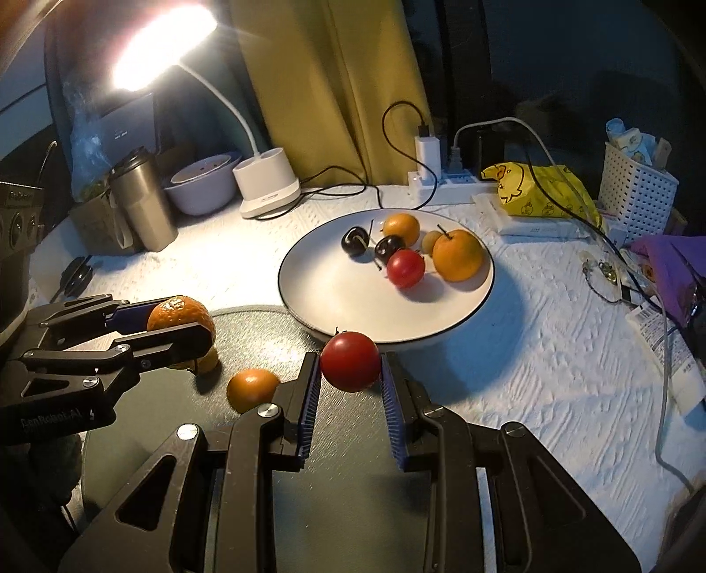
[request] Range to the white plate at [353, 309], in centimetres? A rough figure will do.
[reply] 21 centimetres
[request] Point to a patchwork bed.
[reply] No patchwork bed in view
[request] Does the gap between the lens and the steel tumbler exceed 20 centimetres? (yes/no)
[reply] Yes
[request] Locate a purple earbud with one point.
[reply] No purple earbud visible
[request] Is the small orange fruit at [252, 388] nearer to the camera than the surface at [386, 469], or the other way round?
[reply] The surface at [386, 469]
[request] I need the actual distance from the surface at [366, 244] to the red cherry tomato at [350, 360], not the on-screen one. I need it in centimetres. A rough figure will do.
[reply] 16 centimetres
